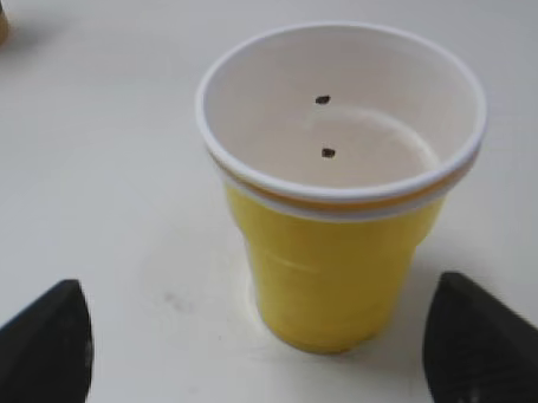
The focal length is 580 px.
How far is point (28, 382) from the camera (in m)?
0.09
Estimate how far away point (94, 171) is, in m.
0.25
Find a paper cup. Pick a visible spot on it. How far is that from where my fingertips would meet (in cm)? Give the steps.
Where the fingertips would meet: pixel (261, 327), depth: about 12.1 cm
Paper cup: pixel (342, 129), depth: about 18.3 cm
Forward = object depth - fingertip depth = 18.3 - 12.1 = 6.2 cm
Right of the fingertips: about 2.5 cm
Down from the fingertips: about -5.0 cm
Total distance = sqrt(forward^2 + right^2 + down^2) = sqrt(6.2^2 + 2.5^2 + (-5.0)^2) = 8.3 cm
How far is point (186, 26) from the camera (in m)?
0.34
